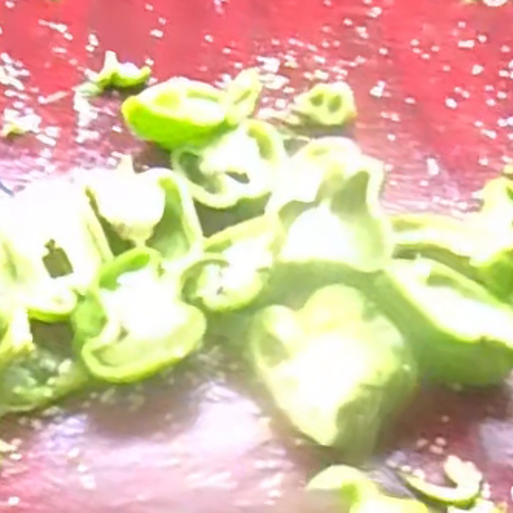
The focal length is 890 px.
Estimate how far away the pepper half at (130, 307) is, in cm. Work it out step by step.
Edges: (75, 347), (182, 285)
Physical size: about 6.6 cm
Size in the image = sqrt((182 - 75)^2 + (347 - 285)^2) = 124 px
Distance from the camera = focal length * physical size / size in the image = 890 * 6.6 / 124 = 47.4 cm
